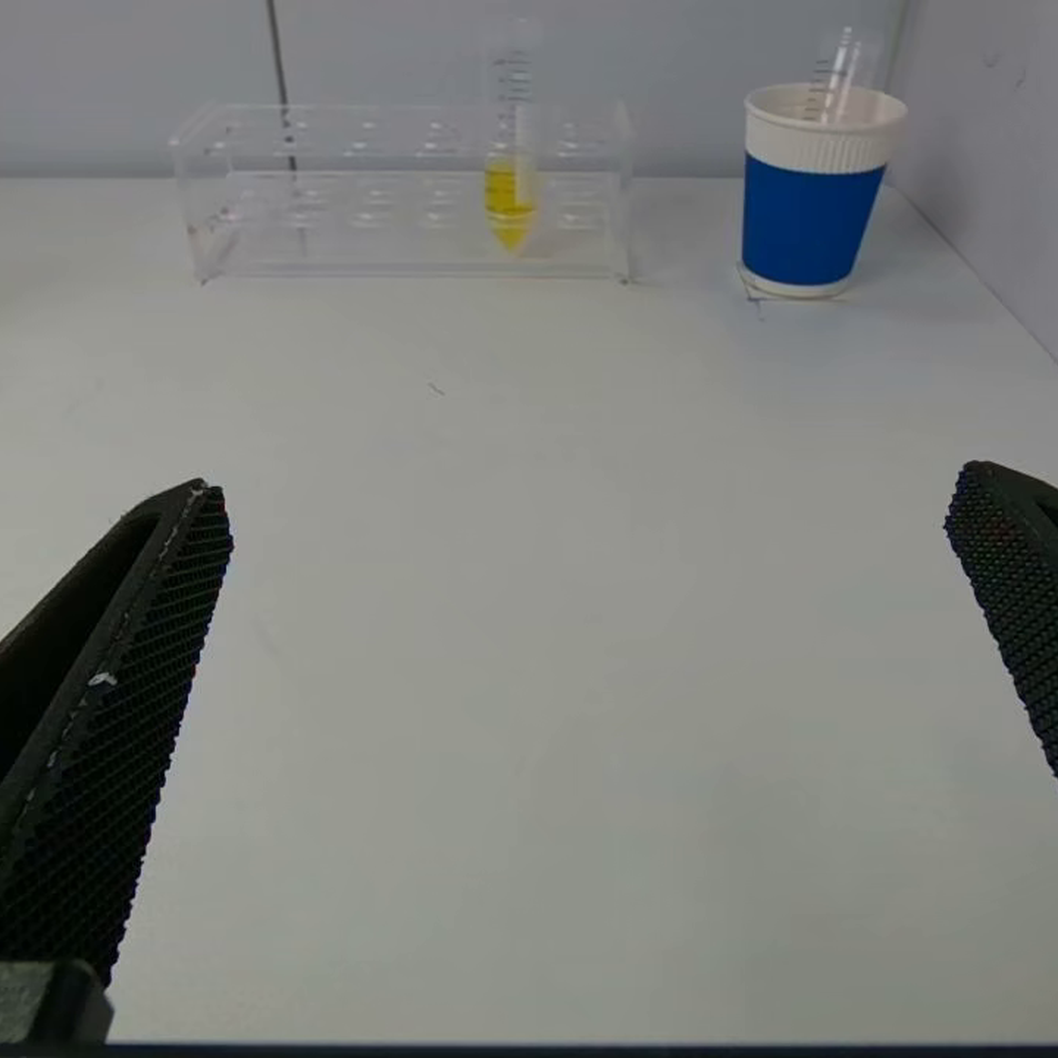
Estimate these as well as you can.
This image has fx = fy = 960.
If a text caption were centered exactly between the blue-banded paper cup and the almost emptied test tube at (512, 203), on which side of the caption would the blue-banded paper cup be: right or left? Right.
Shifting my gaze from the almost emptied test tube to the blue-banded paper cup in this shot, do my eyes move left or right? Right.
